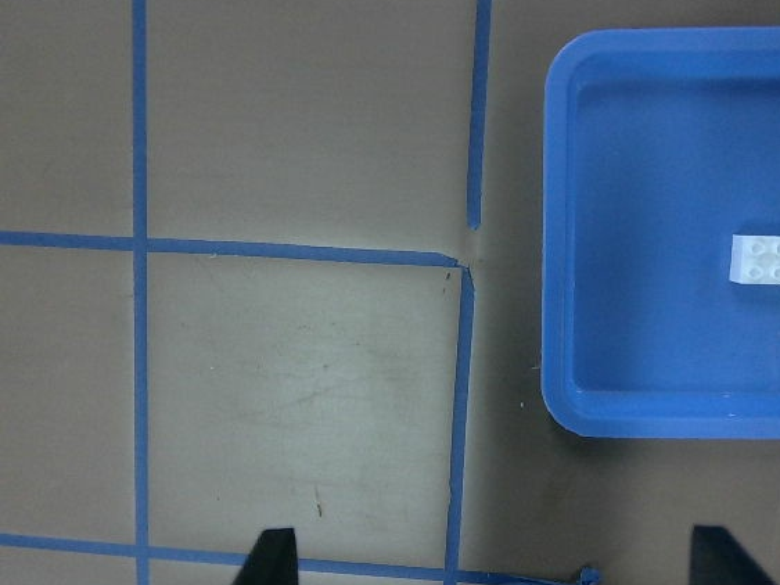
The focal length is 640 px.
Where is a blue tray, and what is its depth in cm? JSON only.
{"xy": [690, 137], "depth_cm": 44.0}
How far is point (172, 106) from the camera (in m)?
0.46
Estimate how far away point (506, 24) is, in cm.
43.8
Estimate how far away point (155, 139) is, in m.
0.46
